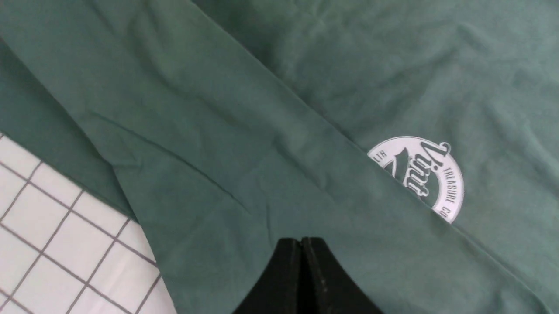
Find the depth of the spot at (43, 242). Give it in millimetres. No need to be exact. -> 327 millimetres.
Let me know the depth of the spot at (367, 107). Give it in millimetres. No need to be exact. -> 327 millimetres.
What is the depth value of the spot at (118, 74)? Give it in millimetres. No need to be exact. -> 354 millimetres.
